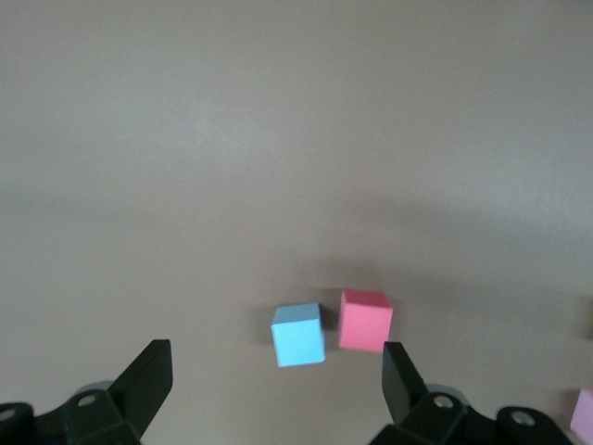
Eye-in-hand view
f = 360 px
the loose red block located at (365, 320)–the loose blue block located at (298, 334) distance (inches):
3
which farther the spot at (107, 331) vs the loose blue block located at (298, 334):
spot at (107, 331)
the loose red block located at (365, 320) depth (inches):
18
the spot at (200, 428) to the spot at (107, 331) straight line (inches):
8
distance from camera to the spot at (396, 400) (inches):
5
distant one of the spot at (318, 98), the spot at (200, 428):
spot at (200, 428)
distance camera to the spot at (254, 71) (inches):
19
